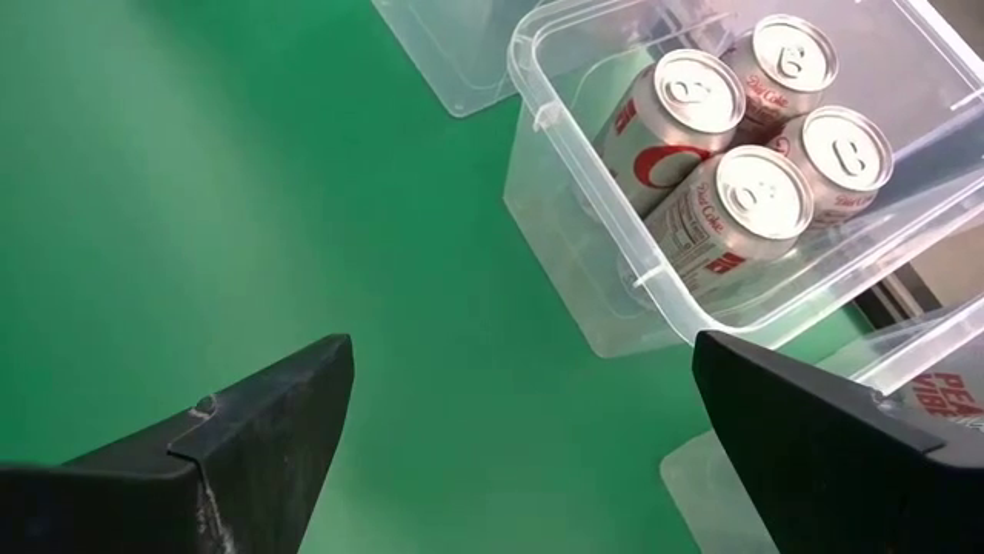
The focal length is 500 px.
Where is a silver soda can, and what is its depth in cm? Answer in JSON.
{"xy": [835, 145], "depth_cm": 27.5}
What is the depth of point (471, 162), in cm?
37.4
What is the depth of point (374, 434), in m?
0.303
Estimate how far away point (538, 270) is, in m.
0.355
